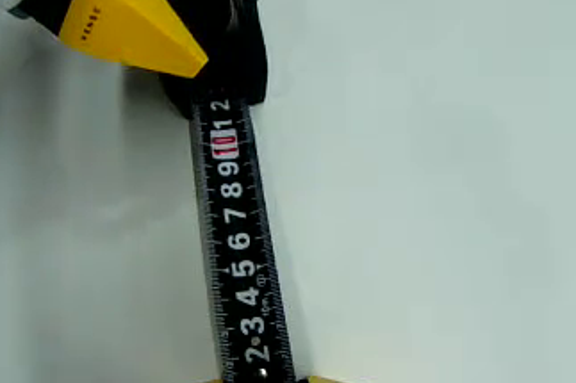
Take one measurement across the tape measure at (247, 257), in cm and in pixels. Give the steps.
True span ≈ 2.3 cm
Opposite edges: (206, 262), (273, 254)
Span in the image = √((273 - 206)² + (262 - 254)²) = 67 px
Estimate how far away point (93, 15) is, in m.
0.093
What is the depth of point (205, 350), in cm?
13.0
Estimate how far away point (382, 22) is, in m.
0.176
